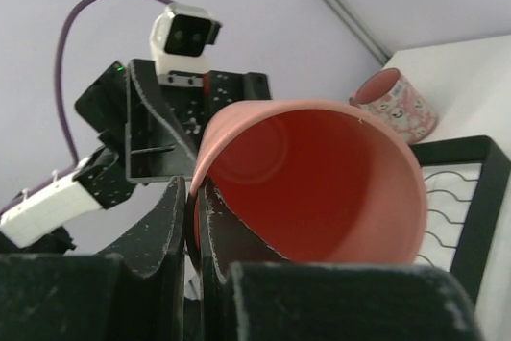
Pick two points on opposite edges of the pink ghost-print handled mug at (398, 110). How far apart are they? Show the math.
Actual size ~ 14.0 cm
Opposite edges: (368, 80), (424, 137)
Size in pixels = sqrt((424 - 368)**2 + (137 - 80)**2) = 80 px
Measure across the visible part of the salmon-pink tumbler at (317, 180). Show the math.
Actual size ~ 7.9 cm
Opposite edges: (193, 178), (423, 183)
Size in pixels = sqrt((423 - 193)**2 + (183 - 178)**2) = 230 px
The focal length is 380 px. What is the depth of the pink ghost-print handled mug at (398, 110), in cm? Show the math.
Depth = focal length * actual size / size in pixels = 380 * 14.0 / 80 = 66.5 cm
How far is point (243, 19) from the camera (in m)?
0.910
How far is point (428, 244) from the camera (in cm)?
48.6
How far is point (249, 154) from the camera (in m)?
0.213
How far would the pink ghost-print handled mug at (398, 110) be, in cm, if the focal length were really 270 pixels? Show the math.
Depth = focal length * actual size / size in pixels = 270 * 14.0 / 80 = 47.2 cm
